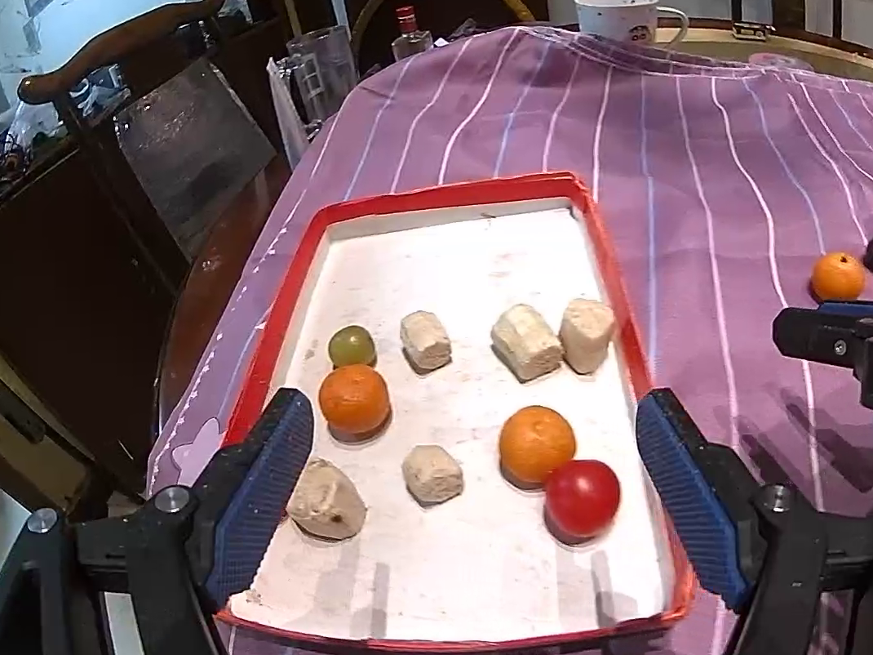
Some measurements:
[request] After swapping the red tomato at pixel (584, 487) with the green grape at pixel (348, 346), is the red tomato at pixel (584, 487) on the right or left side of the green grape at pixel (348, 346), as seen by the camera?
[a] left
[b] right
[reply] a
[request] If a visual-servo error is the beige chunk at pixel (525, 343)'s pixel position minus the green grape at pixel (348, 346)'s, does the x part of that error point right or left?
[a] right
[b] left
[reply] a
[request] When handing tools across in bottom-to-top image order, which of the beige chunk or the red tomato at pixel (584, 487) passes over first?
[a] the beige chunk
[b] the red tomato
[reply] b
